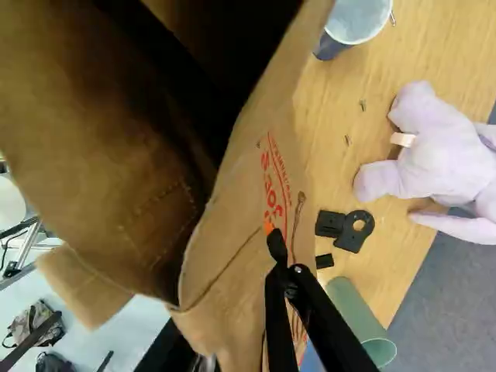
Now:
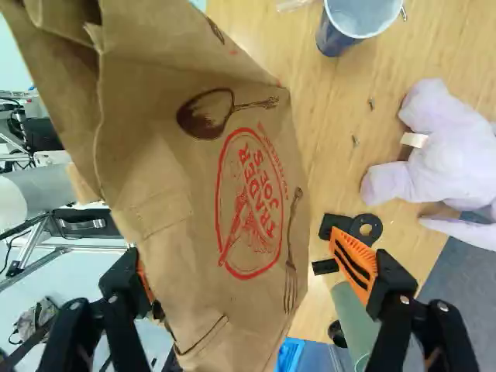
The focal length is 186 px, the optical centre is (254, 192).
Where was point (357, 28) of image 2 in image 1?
[349, 34]
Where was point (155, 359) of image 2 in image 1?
hidden
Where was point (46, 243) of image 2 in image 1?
[42, 244]
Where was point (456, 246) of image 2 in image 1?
[444, 240]
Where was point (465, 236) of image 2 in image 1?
[452, 230]
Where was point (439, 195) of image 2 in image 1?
[426, 192]
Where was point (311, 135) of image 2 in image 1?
[306, 135]
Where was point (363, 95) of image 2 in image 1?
[354, 97]
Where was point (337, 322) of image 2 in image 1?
hidden
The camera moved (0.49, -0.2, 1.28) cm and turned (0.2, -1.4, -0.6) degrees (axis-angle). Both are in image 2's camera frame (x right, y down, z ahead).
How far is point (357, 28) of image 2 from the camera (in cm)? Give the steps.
Same point in image 1: (349, 34)
Lens distortion: too large to triangulate
Estimated depth ~ 28.8 cm
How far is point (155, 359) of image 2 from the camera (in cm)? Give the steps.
Same point in image 1: hidden, so can't triangulate
Estimated depth ~ 169.0 cm
